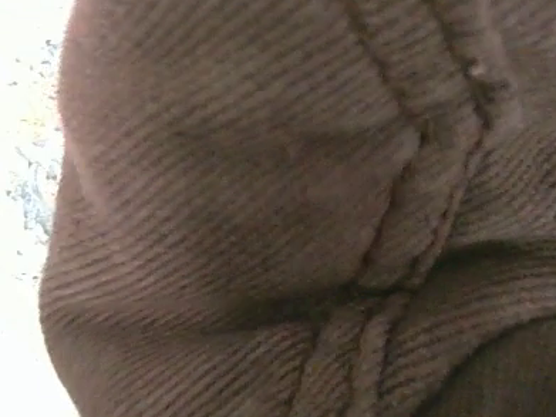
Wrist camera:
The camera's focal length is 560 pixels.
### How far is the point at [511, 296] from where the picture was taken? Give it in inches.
Roughly 2.3 in from the viewpoint.

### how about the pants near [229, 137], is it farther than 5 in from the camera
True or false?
False.

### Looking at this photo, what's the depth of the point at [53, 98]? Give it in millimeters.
85 mm from the camera.

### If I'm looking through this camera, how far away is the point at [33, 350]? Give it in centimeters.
Looks like 9.9 cm.

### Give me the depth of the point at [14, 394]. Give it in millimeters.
Somewhere near 100 mm.

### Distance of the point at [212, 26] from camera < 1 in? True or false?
False.

